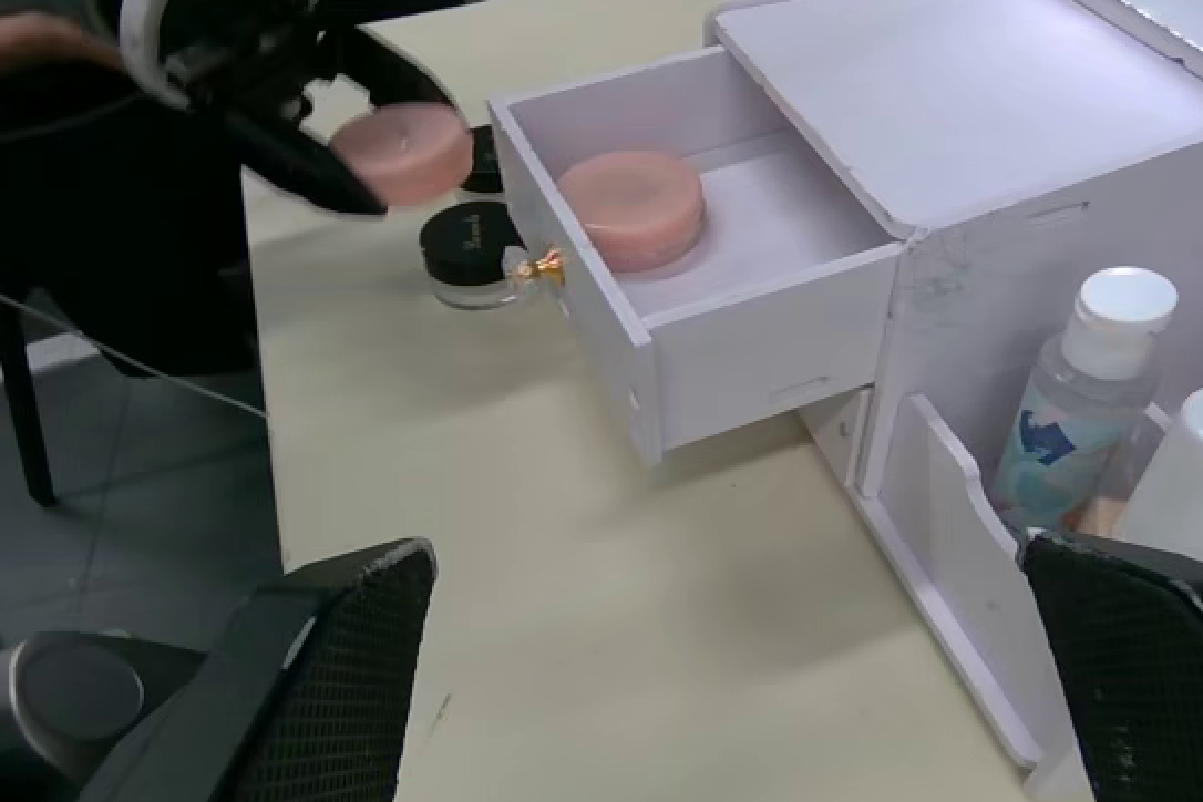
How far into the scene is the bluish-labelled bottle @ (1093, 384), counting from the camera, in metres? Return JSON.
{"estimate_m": 0.228}
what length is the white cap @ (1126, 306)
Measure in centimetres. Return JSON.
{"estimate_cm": 2.9}
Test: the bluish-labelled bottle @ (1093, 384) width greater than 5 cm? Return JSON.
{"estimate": false}
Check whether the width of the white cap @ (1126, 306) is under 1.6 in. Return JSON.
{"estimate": true}
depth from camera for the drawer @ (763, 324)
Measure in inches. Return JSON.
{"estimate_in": 9.3}
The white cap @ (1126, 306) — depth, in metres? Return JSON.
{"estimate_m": 0.215}
